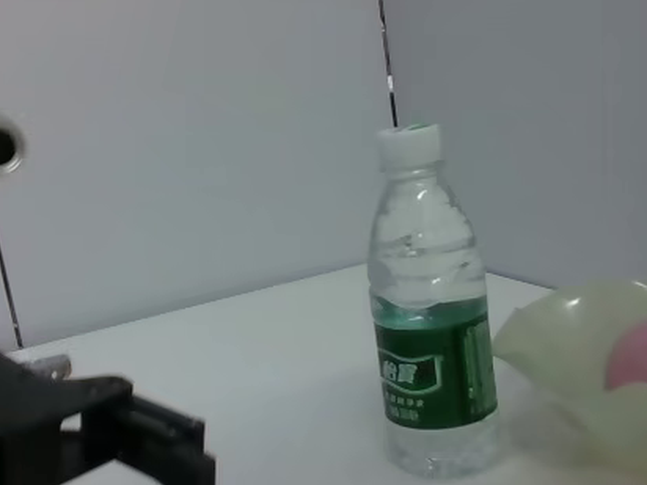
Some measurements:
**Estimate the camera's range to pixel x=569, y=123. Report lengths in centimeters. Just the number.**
73.9

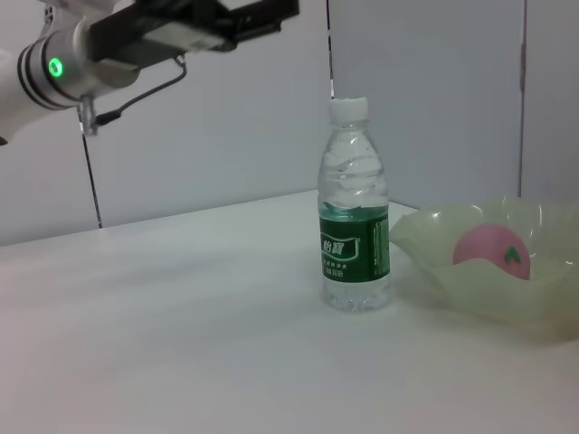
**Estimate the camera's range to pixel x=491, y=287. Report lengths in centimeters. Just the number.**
40.6

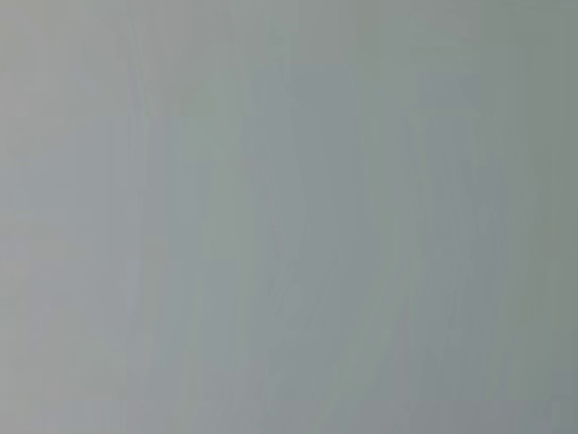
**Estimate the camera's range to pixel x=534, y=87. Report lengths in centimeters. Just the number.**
20.2

